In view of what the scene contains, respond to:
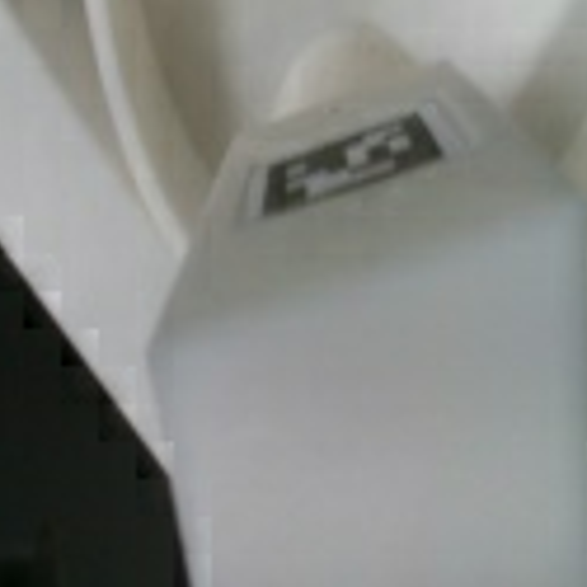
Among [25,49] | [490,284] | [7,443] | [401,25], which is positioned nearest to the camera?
[490,284]

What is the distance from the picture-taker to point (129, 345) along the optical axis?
0.444 feet

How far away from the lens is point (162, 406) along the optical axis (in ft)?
0.210

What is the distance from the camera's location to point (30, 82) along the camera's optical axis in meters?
0.121

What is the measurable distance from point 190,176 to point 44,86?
29 mm

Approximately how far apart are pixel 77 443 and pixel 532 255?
5.49 inches

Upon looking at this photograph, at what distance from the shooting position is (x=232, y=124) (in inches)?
5.74

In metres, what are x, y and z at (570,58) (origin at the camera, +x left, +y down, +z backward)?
(-0.053, -0.026, -0.142)

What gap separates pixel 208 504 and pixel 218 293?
11mm

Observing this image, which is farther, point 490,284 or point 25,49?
point 25,49

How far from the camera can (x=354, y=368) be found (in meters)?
0.063

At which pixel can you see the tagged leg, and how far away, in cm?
(373,349), 6.2 cm

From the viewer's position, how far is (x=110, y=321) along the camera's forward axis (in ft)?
0.439

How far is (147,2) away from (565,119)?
0.082 meters

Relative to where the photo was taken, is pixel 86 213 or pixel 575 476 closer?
pixel 575 476

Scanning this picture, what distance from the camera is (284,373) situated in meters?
0.063

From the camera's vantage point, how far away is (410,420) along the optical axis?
0.211 feet

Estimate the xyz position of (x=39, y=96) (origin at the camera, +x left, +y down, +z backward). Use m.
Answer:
(0.042, -0.018, -0.122)
